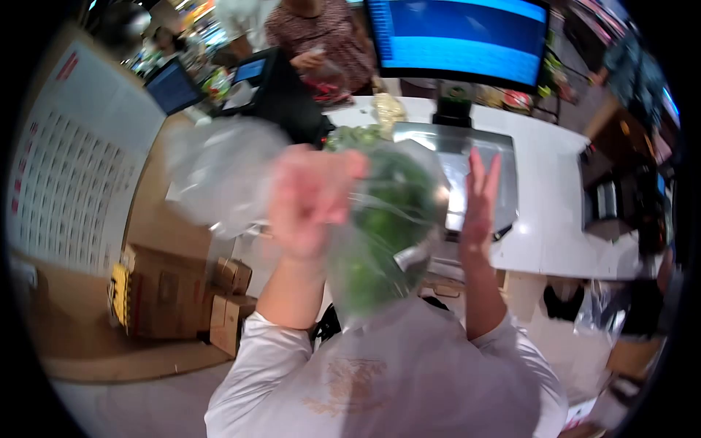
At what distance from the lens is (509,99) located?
0.900 metres

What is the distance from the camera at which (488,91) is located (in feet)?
3.241

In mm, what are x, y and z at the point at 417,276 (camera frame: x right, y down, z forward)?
(84, 77, 258)

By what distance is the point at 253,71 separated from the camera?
1.553ft

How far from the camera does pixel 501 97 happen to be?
3.080ft

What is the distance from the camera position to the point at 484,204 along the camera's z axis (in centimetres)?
24.3

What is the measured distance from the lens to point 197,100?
2.208 ft

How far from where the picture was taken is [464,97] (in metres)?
0.496

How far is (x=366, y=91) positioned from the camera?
1119 mm

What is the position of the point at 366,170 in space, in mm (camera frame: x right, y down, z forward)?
(14, -35, 179)

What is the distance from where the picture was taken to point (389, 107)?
25.99 inches
